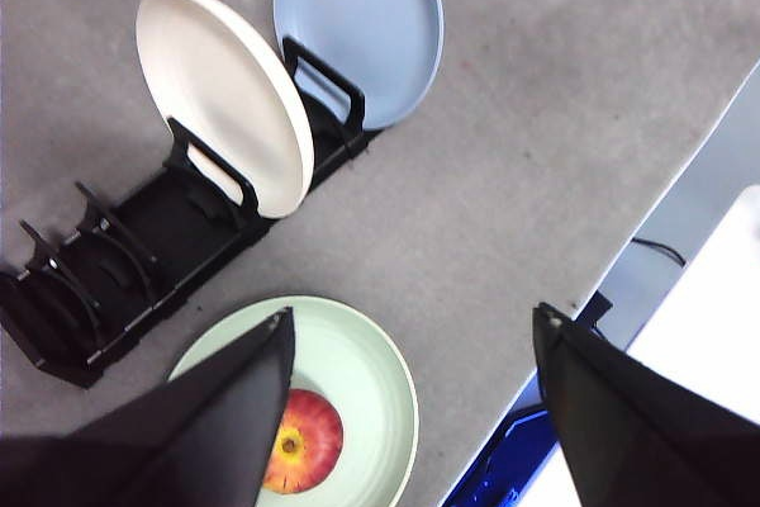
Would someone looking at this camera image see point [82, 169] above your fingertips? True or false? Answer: true
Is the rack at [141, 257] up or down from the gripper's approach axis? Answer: down
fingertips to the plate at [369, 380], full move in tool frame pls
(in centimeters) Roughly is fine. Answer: 4 left; 23 down; 28 forward
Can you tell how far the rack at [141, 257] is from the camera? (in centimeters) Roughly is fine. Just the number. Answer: 45
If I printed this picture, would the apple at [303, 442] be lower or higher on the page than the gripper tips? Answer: lower
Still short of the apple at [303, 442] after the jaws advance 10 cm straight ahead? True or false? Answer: true
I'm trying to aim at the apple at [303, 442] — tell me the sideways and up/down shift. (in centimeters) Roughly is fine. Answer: 8 left; 22 down
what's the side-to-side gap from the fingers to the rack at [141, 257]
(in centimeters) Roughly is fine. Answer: 21 left
